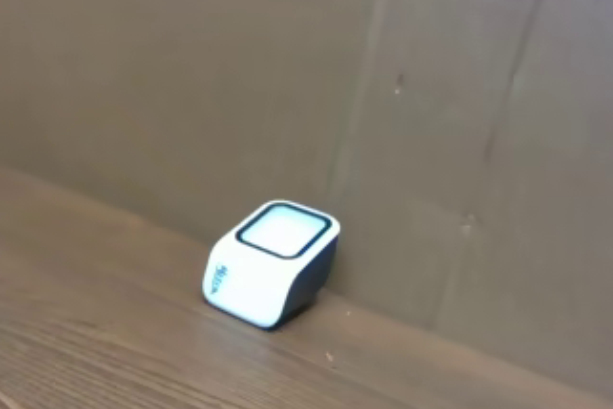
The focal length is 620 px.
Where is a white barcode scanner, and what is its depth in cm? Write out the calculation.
Pixel: (270, 258)
Edges: (220, 239), (324, 284)
Apparent size = √((324 - 220)² + (284 - 239)²) = 113 px
Real size ≈ 11.2 cm
Depth = focal length × real size / apparent size = 620 × 11.2 / 113 = 61.5 cm
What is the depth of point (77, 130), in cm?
87.7
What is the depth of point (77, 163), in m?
0.892
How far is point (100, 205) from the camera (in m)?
0.826
